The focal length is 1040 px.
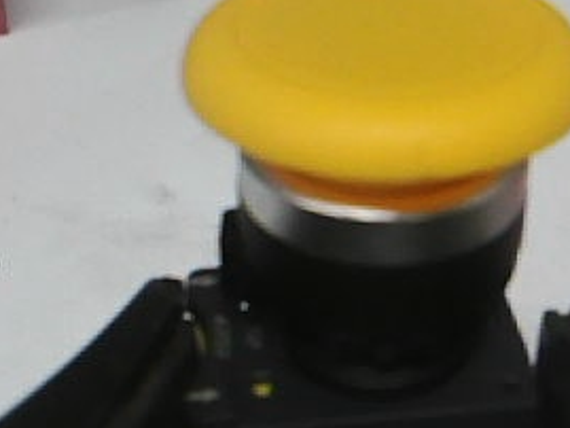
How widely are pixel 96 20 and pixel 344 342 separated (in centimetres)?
24.9

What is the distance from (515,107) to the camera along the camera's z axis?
0.303 ft

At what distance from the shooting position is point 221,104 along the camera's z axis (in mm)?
96

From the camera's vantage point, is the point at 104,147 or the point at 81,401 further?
the point at 104,147

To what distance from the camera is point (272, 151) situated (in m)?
0.094

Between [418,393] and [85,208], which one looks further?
[85,208]

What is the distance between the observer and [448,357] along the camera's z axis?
4.25 inches

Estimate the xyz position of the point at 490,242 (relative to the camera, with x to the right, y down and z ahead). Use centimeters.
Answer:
(2.0, 0.3, 10.2)

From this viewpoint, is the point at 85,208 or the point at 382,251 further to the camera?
the point at 85,208

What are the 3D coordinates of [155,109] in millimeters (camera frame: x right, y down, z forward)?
(-39, -32, 321)

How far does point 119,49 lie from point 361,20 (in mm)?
237

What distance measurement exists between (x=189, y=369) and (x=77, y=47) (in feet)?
0.773

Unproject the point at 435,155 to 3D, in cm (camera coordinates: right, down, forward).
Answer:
(1.3, -0.5, 9.0)

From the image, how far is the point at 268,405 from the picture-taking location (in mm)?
107

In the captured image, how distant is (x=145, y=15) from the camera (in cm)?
33.4

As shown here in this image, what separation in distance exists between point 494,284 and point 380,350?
0.014 m

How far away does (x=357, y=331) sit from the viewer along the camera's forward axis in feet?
0.341

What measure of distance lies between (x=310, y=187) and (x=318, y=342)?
1.8cm

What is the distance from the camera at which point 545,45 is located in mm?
97

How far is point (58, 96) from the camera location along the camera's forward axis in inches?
12.68
